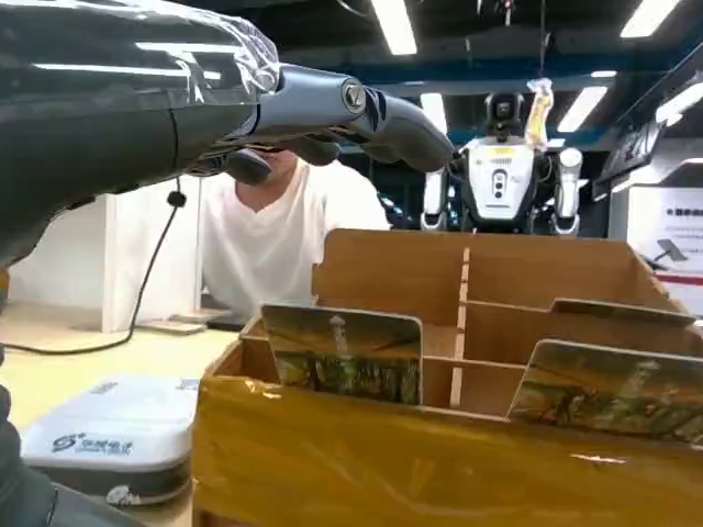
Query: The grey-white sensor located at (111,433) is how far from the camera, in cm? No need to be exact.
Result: About 22 cm
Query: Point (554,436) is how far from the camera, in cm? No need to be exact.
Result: About 16 cm
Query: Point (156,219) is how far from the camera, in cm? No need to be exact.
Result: About 66 cm
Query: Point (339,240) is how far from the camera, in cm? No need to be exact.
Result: About 33 cm
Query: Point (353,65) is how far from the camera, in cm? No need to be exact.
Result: About 388 cm
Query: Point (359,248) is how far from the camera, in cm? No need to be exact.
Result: About 32 cm
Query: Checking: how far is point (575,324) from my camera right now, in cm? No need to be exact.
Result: About 22 cm
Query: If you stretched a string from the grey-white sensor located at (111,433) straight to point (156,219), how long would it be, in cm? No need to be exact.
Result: About 49 cm
